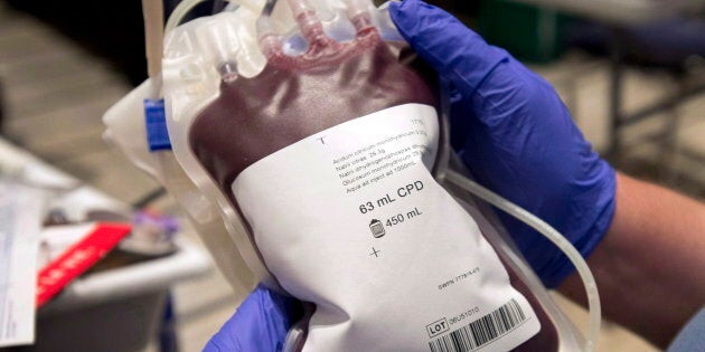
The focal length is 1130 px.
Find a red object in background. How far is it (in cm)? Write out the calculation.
Position in the image: (78, 259)
Endpoints: (37, 293), (127, 224)
Apparent size = √((127 − 37)² + (293 − 224)²) = 113 px
Real size ≈ 10.0 cm
Distance from the camera = focal length × real size ÷ apparent size = 1130 × 10.0 ÷ 113 = 100.0 cm
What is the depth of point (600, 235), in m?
0.962
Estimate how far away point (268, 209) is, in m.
0.775
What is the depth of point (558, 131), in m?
0.926
